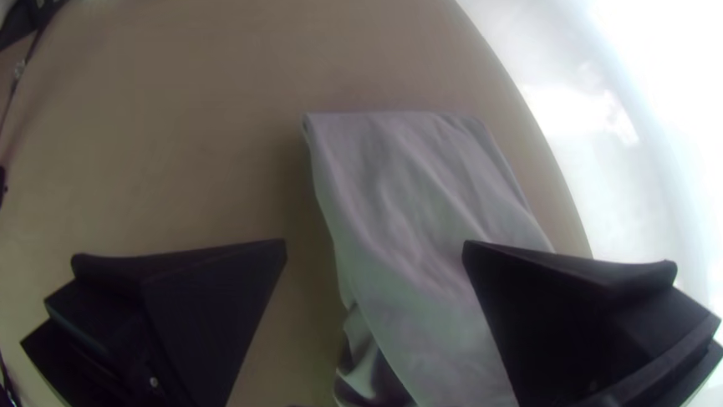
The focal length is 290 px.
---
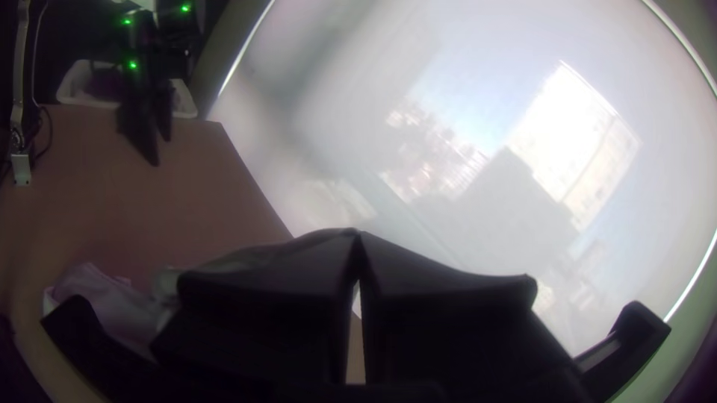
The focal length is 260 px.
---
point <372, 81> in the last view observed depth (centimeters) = 66.9
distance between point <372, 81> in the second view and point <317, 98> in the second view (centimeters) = 18.7
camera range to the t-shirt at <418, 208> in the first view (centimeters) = 19.1
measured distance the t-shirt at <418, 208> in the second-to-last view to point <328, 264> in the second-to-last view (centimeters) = 7.7
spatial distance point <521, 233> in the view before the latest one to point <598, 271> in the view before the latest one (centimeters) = 18.7
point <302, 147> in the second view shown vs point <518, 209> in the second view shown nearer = point <518, 209> in the second view shown
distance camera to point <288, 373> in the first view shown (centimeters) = 16.9
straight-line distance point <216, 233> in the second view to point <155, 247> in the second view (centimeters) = 14.9
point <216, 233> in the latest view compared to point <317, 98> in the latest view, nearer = point <216, 233> in the latest view
